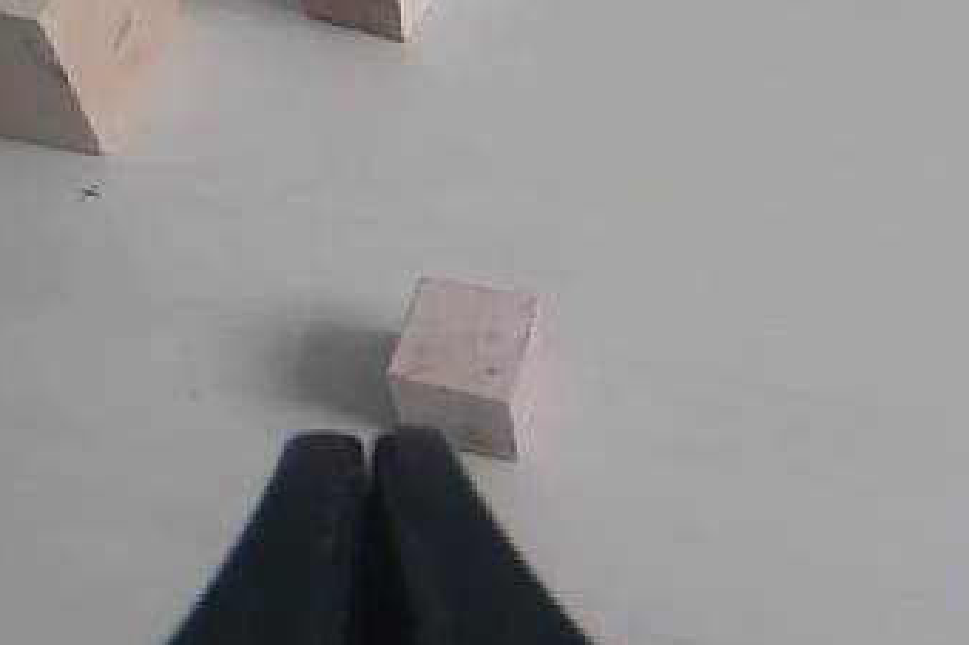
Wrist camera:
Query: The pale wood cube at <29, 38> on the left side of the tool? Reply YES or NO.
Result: YES
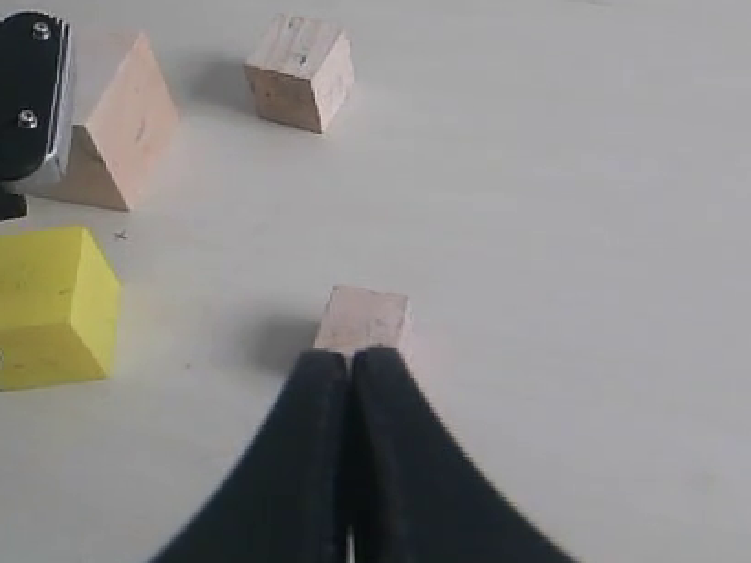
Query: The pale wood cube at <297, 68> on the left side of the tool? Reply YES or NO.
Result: YES
